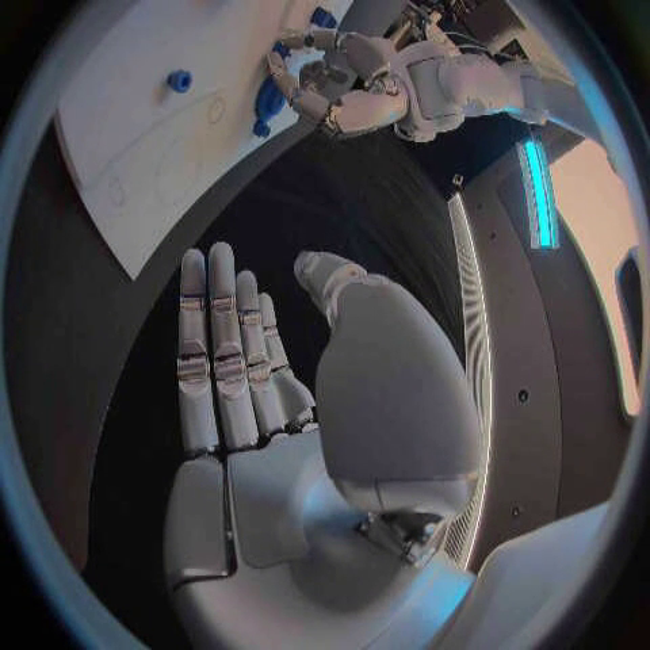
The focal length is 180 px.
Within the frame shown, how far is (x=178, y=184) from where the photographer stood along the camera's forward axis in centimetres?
13.7

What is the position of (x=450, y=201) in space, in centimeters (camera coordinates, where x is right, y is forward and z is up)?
(243.7, 260.9, 185.5)

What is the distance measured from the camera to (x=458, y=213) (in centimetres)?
238.8

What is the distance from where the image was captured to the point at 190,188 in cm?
16.0

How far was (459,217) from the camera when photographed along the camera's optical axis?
235.3 cm

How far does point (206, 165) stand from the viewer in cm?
16.3

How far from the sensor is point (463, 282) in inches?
79.92

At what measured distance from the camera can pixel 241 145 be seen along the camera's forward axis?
7.93 inches

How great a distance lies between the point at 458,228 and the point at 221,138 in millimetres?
3414

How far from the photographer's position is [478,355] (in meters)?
1.575

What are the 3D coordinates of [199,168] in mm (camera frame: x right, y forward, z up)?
(-140, 155, 145)

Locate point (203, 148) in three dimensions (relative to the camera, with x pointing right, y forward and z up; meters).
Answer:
(-0.128, 0.139, 0.155)

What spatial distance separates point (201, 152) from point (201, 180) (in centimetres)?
3.6

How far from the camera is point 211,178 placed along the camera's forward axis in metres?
0.187
